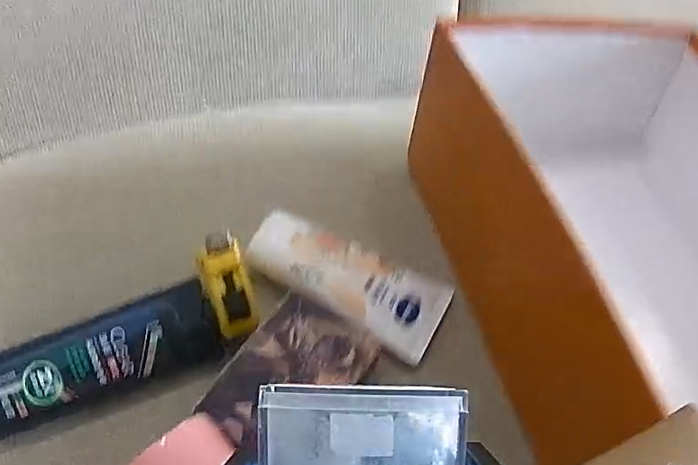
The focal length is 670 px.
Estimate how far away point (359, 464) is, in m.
0.12
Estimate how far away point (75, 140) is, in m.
0.44
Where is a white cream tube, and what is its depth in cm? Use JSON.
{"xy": [356, 285], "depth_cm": 35.0}
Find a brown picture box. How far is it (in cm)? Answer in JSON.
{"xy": [302, 352], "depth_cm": 31.5}
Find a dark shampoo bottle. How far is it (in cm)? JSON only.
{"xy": [86, 361], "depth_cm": 27.9}
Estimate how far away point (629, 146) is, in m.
0.49
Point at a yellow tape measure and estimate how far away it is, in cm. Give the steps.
Position in the image: (227, 289)
Opposite edges: (211, 235), (243, 339)
Apparent span = √((243 − 211)² + (339 − 235)²) = 109 px
True span ≈ 5.2 cm
Distance = focal length × true span / apparent span = 670 × 5.2 / 109 = 32.0 cm
